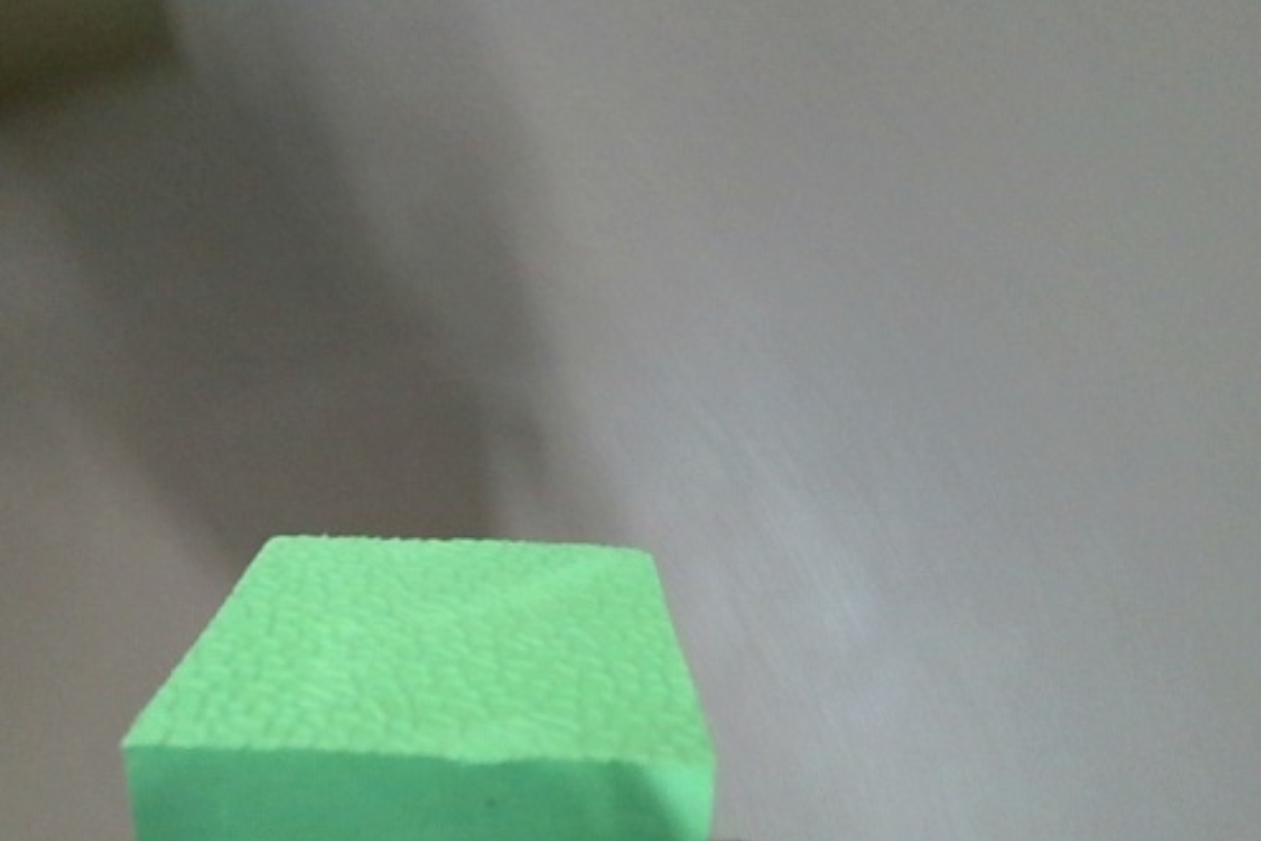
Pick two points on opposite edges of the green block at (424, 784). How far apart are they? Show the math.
Actual size ≈ 5.9 cm
Opposite edges: (128, 784), (712, 784)
Apparent size = 712 − 128 = 584 px
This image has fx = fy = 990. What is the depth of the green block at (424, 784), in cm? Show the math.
Depth = focal length × actual size / apparent size = 990 × 5.9 / 584 = 10.0 cm
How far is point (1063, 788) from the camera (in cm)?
23.8
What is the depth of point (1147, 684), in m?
0.235
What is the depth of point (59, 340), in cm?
22.7
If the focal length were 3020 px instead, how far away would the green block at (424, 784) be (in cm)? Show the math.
Depth = focal length × actual size / apparent size = 3020 × 5.9 / 584 = 30.5 cm
